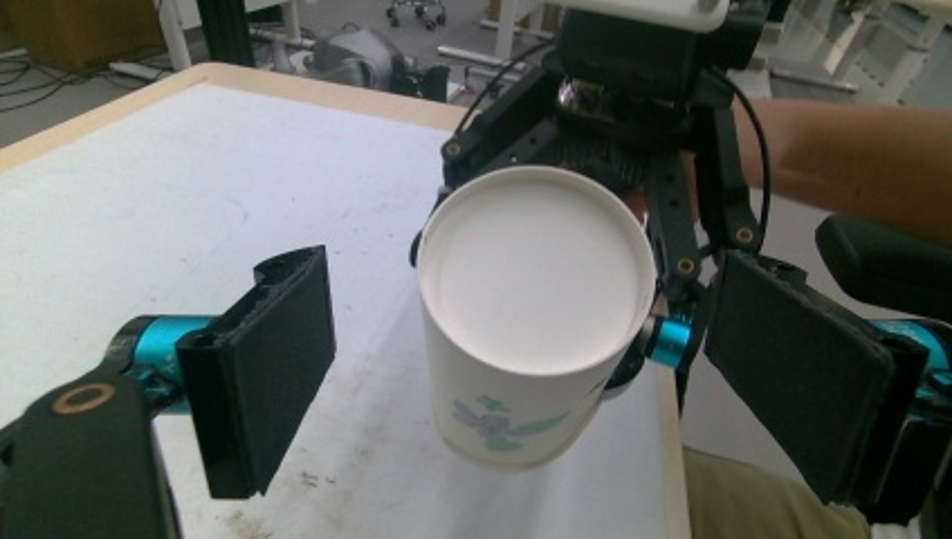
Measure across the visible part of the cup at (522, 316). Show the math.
True size ≈ 4.8 cm
Opposite edges: (425, 316), (645, 316)
Apparent size = 645 − 425 = 220 px
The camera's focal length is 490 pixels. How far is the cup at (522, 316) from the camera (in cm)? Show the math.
Distance from the camera = focal length × true size ÷ apparent size = 490 × 4.8 ÷ 220 = 10.7 cm
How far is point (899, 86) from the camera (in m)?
2.483
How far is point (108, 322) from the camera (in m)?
0.279
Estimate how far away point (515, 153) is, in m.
0.184
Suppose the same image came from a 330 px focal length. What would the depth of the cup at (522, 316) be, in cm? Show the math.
Distance from the camera = focal length × true size ÷ apparent size = 330 × 4.8 ÷ 220 = 7.2 cm
